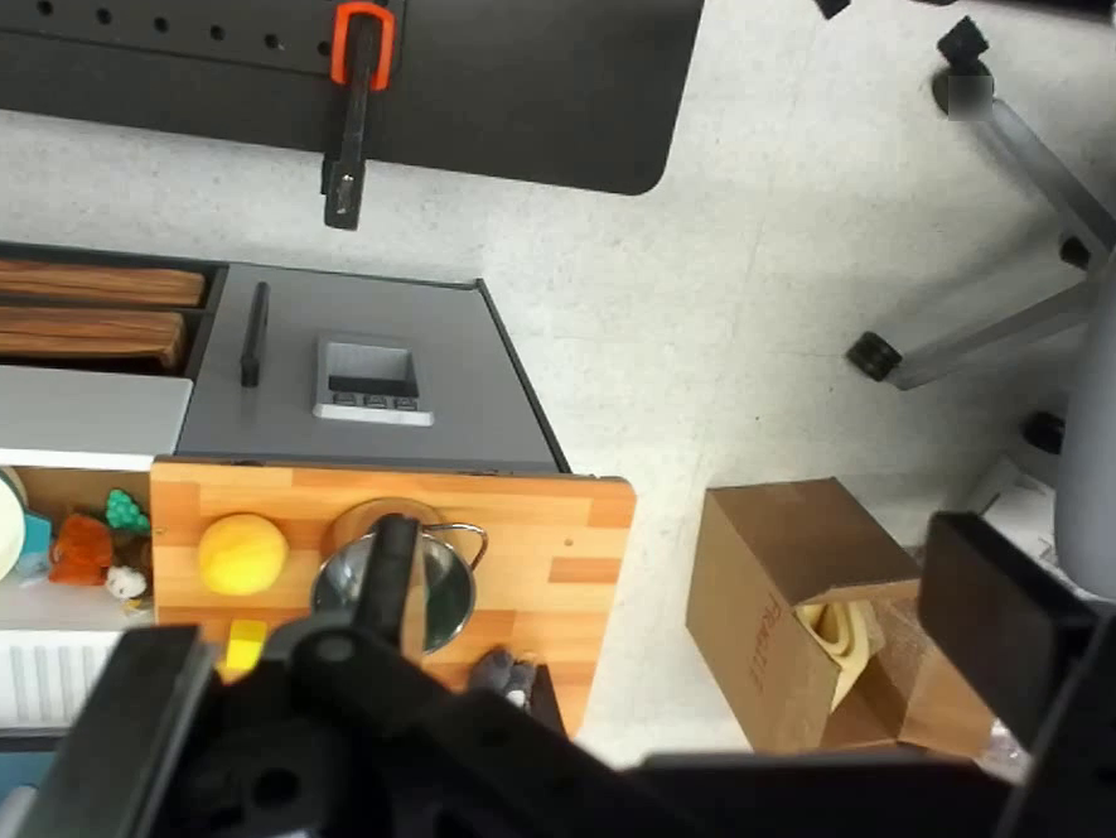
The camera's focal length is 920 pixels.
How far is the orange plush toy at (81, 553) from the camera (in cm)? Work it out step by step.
Actual span ~ 5.8 cm
Endpoints: (78, 584), (86, 517)
Span in pixels = sqrt((86 - 78)**2 + (584 - 517)**2) = 67 px
Depth = focal length * actual span / span in pixels = 920 * 5.8 / 67 = 79.6 cm
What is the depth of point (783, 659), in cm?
127.3
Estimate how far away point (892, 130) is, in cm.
127.2
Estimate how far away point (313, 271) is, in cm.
117.6
